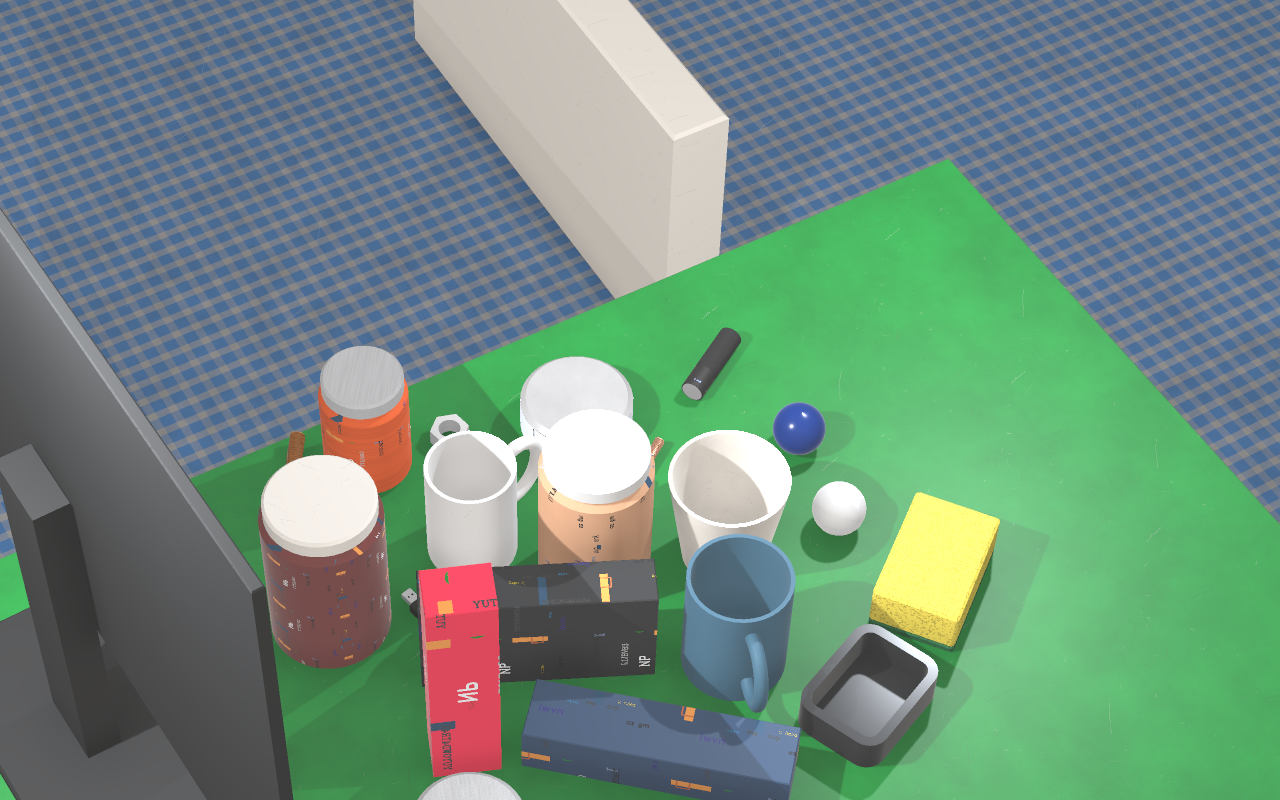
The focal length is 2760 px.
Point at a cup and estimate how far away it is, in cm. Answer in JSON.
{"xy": [727, 488], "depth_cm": 202.0}
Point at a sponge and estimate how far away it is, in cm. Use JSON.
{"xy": [934, 571], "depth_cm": 196.9}
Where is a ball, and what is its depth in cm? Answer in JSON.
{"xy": [839, 508], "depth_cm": 200.9}
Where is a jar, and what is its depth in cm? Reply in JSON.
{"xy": [325, 561], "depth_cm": 185.1}
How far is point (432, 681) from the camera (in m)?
1.80
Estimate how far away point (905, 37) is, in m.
3.76
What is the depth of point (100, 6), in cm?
375.5
